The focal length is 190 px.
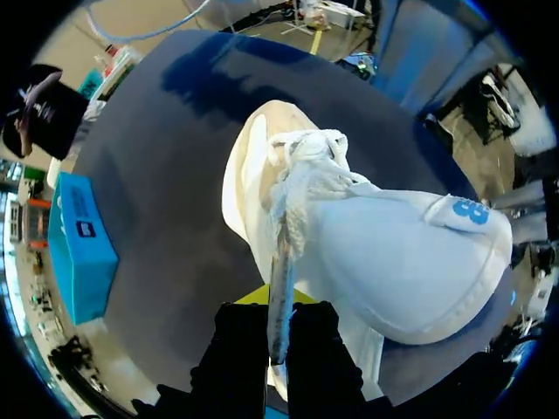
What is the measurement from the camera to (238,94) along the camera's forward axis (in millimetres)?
296

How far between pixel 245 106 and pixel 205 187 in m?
0.163

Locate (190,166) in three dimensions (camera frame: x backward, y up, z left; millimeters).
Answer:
(-297, 85, 156)

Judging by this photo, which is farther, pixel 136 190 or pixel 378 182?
pixel 136 190

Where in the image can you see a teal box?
(79, 244)

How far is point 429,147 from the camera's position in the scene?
0.234 metres

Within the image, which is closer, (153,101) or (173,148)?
(173,148)

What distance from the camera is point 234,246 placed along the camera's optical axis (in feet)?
0.897

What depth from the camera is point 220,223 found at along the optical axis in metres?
0.280

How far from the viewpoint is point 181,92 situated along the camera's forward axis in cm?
32.4

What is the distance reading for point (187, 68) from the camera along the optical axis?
0.334m

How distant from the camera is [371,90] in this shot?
257 millimetres

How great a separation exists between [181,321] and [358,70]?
124.1 centimetres

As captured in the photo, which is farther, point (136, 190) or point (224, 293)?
point (136, 190)

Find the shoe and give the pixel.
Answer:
[384, 253]

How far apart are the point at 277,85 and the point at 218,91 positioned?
0.402ft

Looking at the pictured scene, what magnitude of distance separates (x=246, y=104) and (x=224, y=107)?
44 mm

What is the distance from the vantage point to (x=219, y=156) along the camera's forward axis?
0.289 meters

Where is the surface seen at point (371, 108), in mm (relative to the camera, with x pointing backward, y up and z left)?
(-255, 184, -164)
